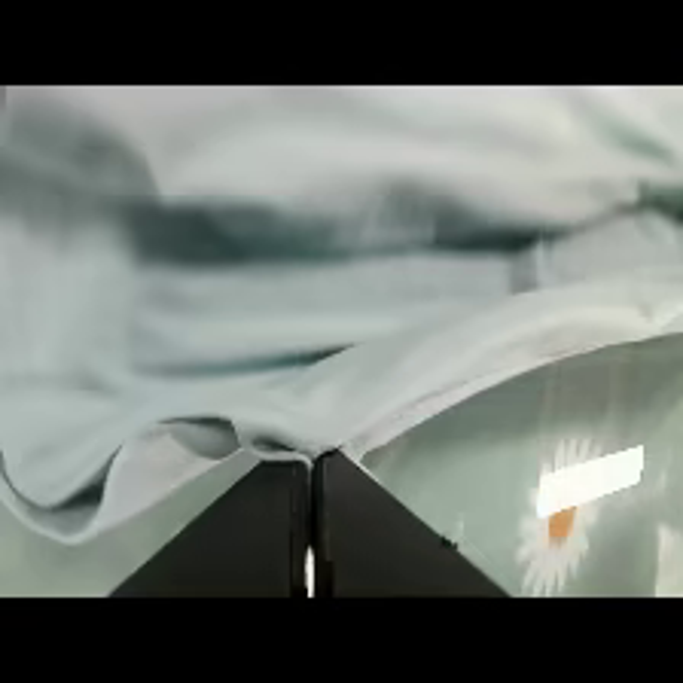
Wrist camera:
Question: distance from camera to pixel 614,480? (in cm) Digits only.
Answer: 57.9

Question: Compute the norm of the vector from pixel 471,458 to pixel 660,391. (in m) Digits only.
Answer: 0.250

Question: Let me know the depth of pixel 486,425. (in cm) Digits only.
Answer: 44.8

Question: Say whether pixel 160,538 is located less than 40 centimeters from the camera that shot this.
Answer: Yes.

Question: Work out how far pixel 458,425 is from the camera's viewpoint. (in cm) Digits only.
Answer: 43.0

